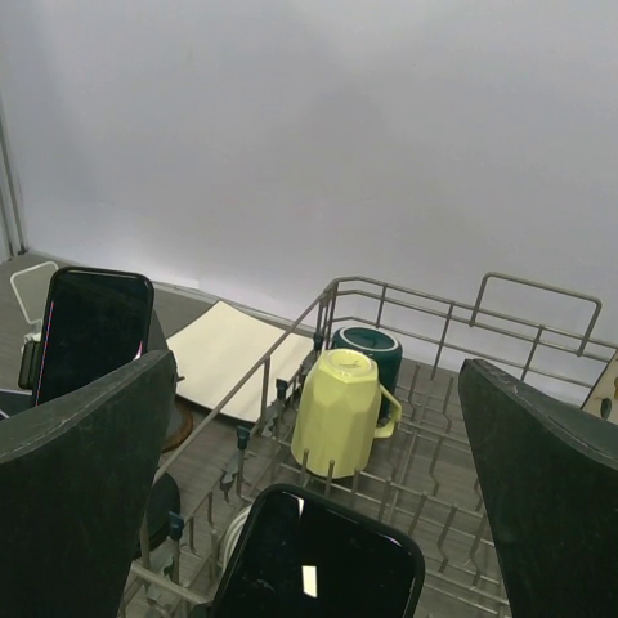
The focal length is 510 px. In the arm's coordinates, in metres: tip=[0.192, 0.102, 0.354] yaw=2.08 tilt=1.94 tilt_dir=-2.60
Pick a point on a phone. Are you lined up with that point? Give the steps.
Phone: pixel (312, 559)
Going straight down, the gripper lands at: (291, 581)
Gap right in the picture ~ 0.007 m
Gap up in the picture ~ 0.006 m
Picture right, in the arm's axes = (cos(yaw), sin(yaw)) = (cos(2.08), sin(2.08)) = (-0.487, 0.873)
Picture up, in the arm's axes = (-sin(yaw), cos(yaw)) = (-0.873, -0.487)
Move = gap right * picture right + gap up * picture up = 0.007 * (-0.487, 0.873) + 0.006 * (-0.873, -0.487) = (-0.009, 0.003) m
Target = tip + move = (0.192, 0.102) + (-0.009, 0.003) = (0.183, 0.105) m
Length of the move = sqrt((-0.009)**2 + 0.003**2) = 0.009 m
Lined up (within 0.02 m)? 0.009 < 0.02, so yes
